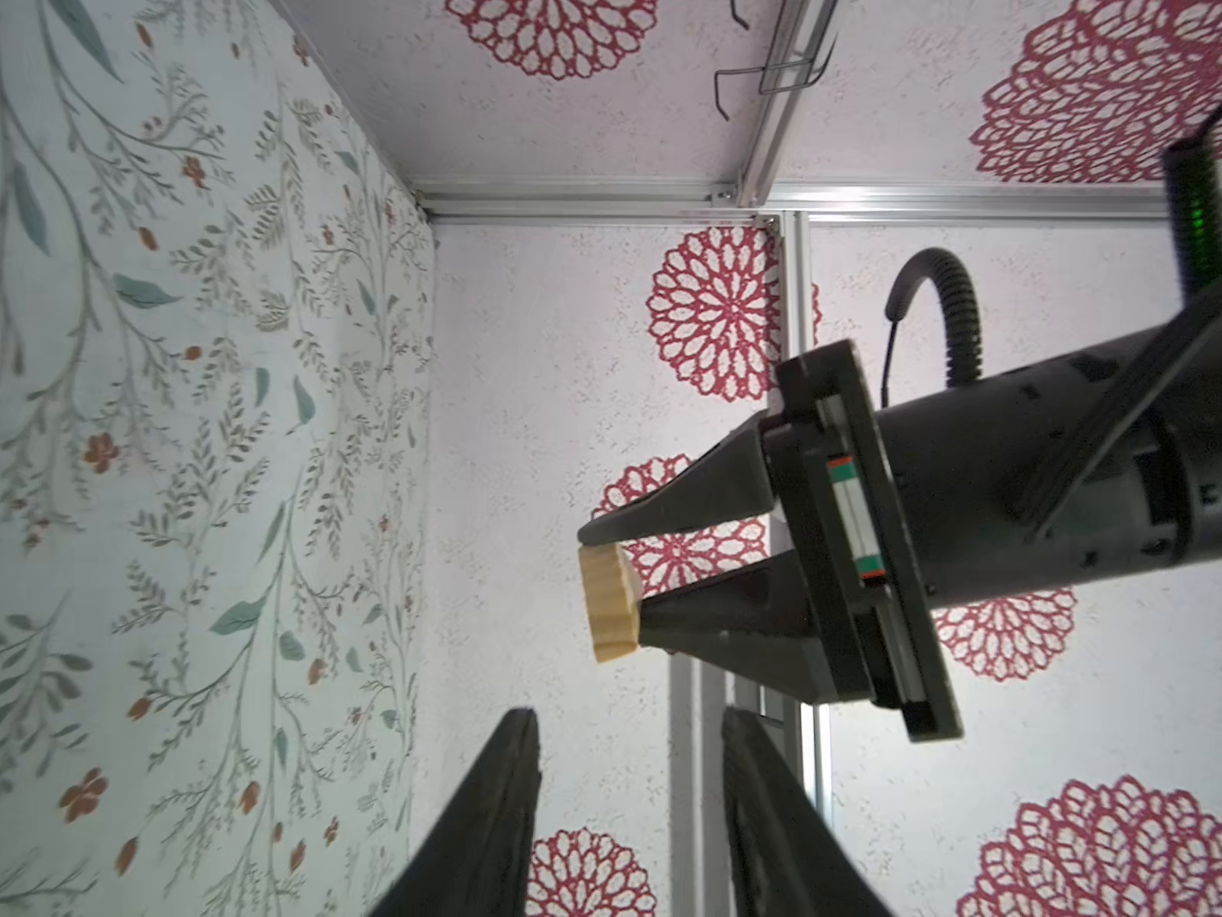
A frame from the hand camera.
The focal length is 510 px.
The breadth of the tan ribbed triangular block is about 1.8 centimetres.
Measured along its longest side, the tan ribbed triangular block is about 3.4 centimetres.
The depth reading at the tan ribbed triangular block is 17.1 centimetres.
